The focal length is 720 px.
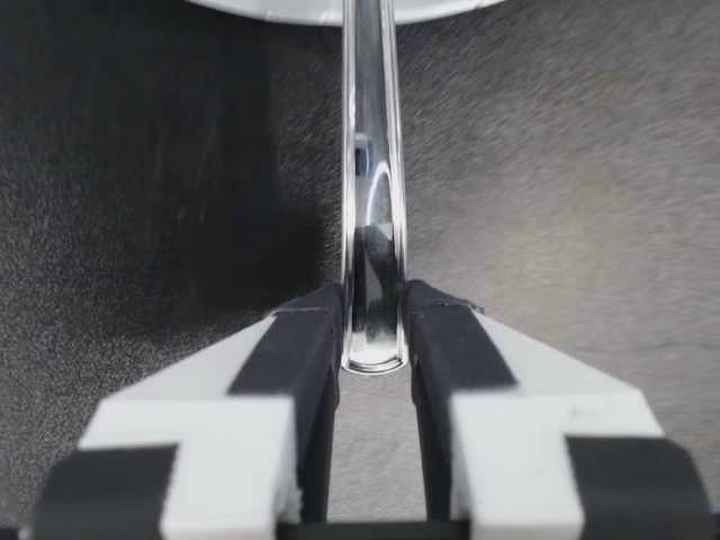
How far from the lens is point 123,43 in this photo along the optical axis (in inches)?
7.12

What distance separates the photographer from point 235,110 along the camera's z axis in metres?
0.188

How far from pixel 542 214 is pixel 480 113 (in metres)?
0.035

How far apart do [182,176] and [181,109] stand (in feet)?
0.056

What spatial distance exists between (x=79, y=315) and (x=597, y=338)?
0.149 meters

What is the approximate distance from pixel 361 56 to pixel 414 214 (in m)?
0.066

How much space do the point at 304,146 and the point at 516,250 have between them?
68 mm

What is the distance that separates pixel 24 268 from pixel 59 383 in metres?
0.032

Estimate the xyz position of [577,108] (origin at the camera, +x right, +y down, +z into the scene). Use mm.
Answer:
(56, -46, 208)

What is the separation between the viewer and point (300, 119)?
0.192 m

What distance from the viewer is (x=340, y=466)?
0.690 ft

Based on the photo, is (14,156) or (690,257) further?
(690,257)

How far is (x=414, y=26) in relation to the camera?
0.195m

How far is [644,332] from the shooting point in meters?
0.224

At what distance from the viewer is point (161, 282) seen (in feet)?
0.628

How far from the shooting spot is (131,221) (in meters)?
0.187

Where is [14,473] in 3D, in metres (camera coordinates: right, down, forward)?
(-0.099, 0.056, 0.193)

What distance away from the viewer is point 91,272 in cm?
18.7

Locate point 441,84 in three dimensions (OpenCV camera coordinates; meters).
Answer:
(0.016, -0.050, 0.199)
